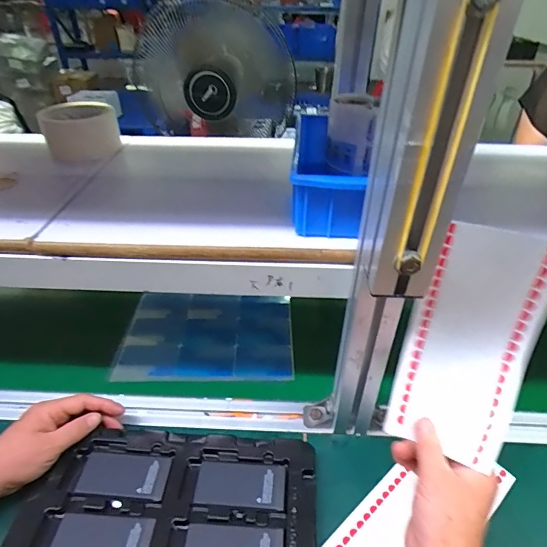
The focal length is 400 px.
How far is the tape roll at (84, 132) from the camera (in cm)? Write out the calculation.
Endpoints: (40, 131), (120, 131)
Physical span ≈ 11.0 cm
Span in pixels = 120 - 40 = 80 px
Distance from the camera = focal length * physical span / span in pixels = 400 * 11.0 / 80 = 55.0 cm
